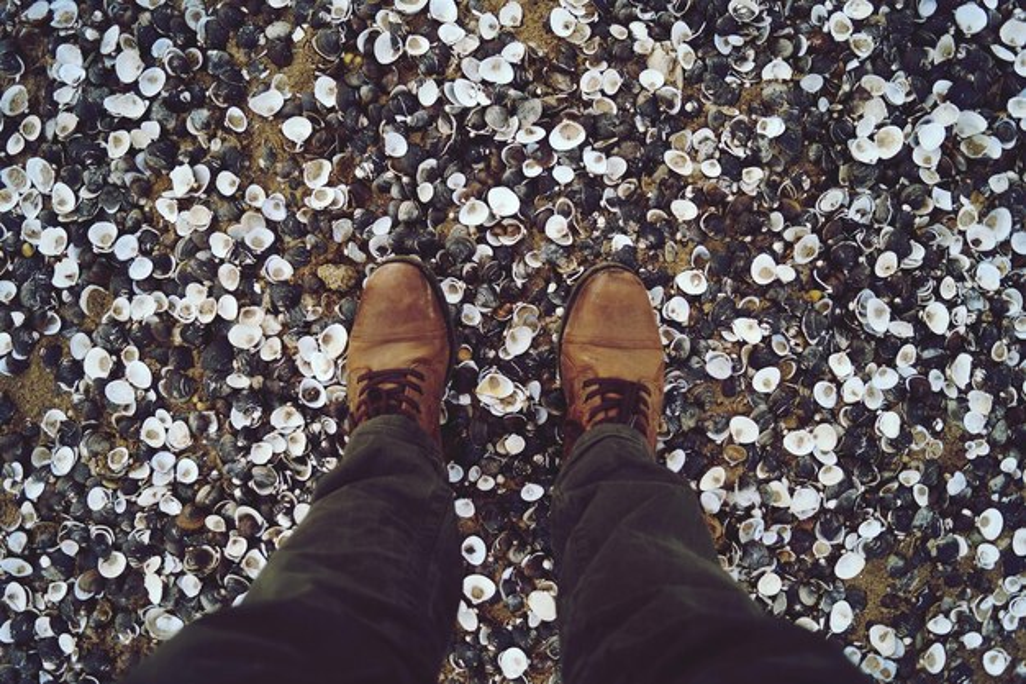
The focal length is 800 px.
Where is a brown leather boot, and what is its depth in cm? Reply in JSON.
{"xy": [610, 355], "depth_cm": 80.5}
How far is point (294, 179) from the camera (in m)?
0.83
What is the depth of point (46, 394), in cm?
85.1
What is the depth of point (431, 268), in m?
0.83
